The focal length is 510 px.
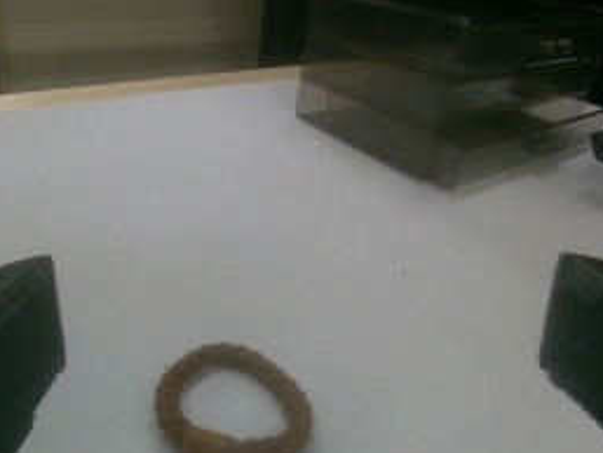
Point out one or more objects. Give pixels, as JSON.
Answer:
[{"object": "bracelet", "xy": [233, 418]}]

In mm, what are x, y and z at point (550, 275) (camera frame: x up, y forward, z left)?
(-26, 283, -130)

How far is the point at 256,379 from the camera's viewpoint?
0.613ft

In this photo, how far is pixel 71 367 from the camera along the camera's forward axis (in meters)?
0.175

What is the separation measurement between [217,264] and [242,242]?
0.023 metres

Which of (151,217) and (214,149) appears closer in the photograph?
(151,217)

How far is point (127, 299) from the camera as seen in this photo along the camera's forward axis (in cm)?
21.1

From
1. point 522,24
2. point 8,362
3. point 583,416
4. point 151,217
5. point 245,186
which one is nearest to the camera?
point 8,362

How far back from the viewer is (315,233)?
0.282 m

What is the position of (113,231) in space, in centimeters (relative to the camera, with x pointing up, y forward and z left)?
(-0.2, 25.2, 9.6)

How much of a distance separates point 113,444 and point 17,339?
103mm

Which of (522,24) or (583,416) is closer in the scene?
(583,416)

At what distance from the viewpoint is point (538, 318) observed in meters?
0.249

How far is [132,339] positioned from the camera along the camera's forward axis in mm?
192

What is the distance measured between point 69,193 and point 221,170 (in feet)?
0.319

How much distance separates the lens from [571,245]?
1.041 ft

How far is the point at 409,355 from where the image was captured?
0.212 metres

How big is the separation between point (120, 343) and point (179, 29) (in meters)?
1.545
